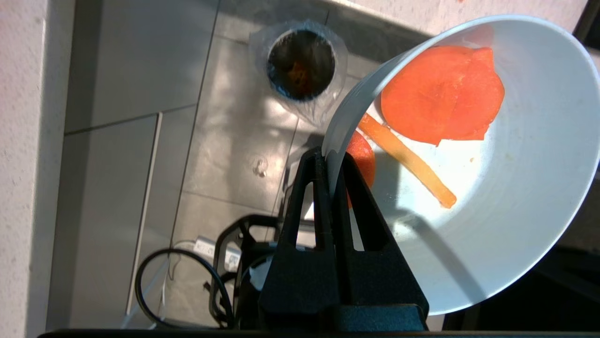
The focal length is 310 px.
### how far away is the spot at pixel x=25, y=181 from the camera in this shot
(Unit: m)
The spot at pixel x=25, y=181 sits about 0.336 metres away.

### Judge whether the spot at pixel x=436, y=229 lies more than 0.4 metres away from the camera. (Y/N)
N

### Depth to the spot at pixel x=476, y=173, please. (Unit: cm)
Its depth is about 16.8 centimetres.

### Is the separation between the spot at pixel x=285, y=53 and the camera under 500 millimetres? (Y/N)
N

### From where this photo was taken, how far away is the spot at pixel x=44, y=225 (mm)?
Its depth is about 365 millimetres.

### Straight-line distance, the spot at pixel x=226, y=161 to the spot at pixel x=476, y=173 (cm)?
About 109.5 centimetres apart.

